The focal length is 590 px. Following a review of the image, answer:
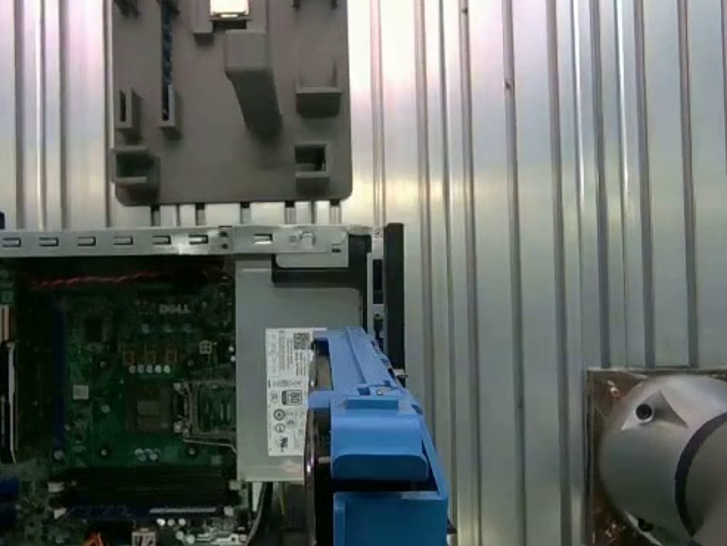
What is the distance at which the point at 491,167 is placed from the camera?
0.54 metres

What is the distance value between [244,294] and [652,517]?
37.1 centimetres

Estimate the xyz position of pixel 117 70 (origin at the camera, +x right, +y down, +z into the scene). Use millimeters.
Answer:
(-218, -179, 512)

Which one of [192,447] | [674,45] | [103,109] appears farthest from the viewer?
[674,45]

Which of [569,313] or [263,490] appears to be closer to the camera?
[263,490]

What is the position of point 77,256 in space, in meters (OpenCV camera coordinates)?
(-0.168, -0.010, 0.333)

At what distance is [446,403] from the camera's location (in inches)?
20.49

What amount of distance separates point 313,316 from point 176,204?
22.0 cm

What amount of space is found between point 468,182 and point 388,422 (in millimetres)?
451

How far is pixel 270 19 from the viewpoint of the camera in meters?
0.52

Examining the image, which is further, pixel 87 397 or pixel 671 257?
pixel 671 257

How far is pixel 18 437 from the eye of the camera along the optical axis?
40.6cm

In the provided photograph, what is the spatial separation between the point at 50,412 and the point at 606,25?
0.59m

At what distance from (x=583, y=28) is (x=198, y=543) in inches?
22.38

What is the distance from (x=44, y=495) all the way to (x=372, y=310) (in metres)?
0.34

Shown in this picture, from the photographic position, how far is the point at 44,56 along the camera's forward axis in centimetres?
51.3

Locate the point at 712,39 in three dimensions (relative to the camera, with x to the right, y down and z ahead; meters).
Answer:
(0.317, -0.212, 0.564)

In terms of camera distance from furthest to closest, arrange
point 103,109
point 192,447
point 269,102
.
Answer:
point 103,109
point 192,447
point 269,102

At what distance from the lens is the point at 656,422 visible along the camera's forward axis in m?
0.48

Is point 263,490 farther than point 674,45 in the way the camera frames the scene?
No

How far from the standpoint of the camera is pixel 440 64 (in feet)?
1.78

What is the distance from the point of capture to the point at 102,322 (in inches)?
18.95

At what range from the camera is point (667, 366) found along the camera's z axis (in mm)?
537
